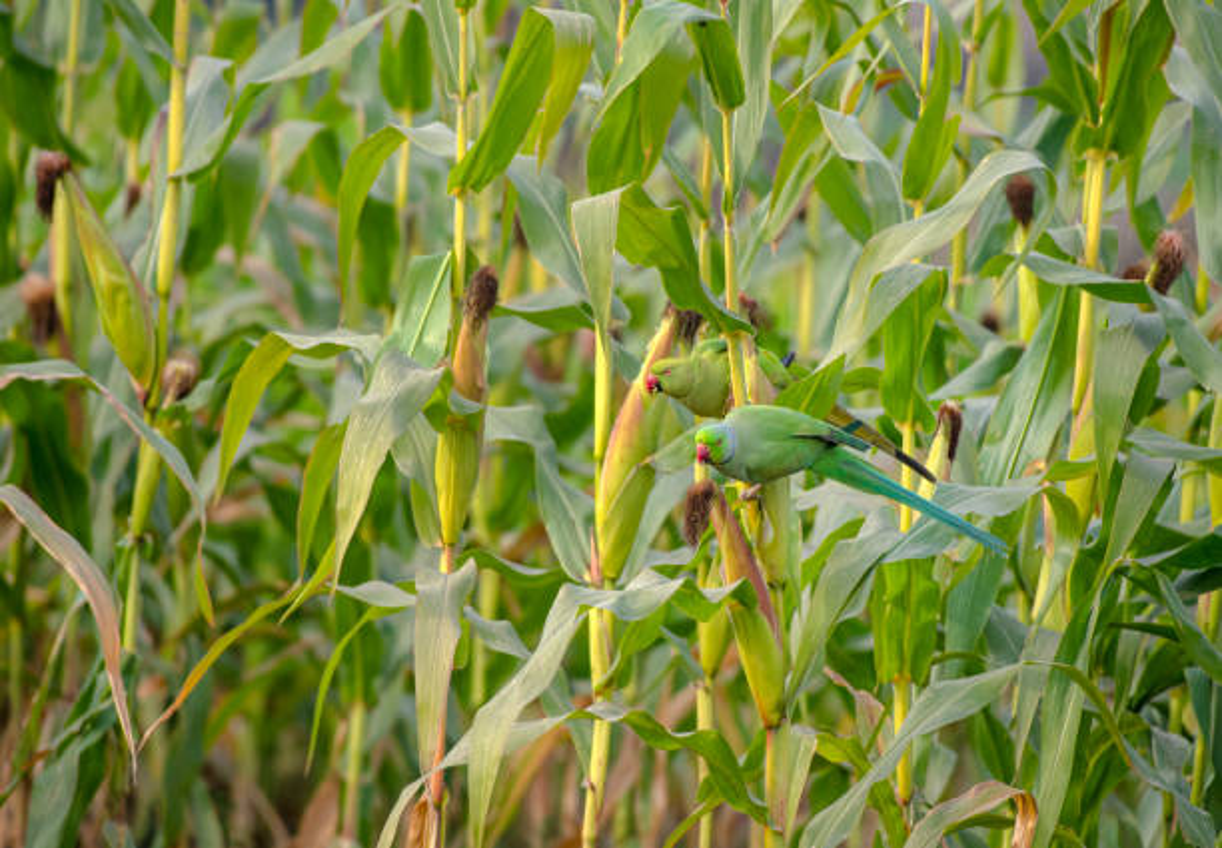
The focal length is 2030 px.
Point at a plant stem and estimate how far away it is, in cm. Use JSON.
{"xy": [458, 196], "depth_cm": 238.2}
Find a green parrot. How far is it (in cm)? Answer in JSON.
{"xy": [807, 449], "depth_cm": 199.4}
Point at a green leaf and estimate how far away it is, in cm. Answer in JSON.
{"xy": [376, 435], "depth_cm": 214.8}
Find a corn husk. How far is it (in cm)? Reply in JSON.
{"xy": [464, 425], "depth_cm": 236.2}
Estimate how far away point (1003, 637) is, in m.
2.60
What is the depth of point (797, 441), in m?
1.99
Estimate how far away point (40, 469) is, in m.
2.93
